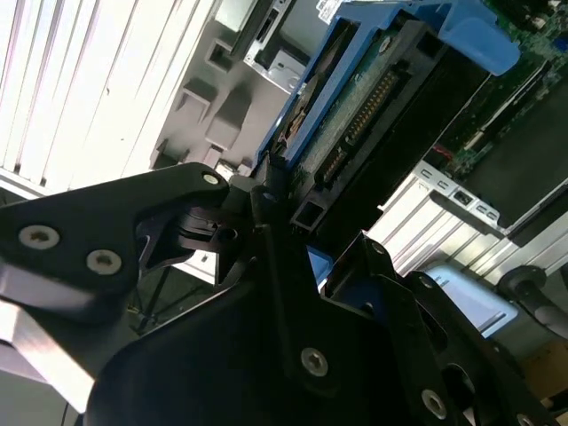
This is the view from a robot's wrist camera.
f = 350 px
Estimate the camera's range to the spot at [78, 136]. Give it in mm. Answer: I'd estimate 504 mm.
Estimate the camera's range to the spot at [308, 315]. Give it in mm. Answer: I'd estimate 77 mm.
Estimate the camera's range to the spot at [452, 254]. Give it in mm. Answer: I'd estimate 603 mm.
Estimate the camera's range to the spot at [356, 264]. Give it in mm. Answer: I'd estimate 123 mm.
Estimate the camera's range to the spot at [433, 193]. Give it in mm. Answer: I'd estimate 396 mm.
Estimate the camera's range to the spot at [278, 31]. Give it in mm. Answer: I'd estimate 284 mm.
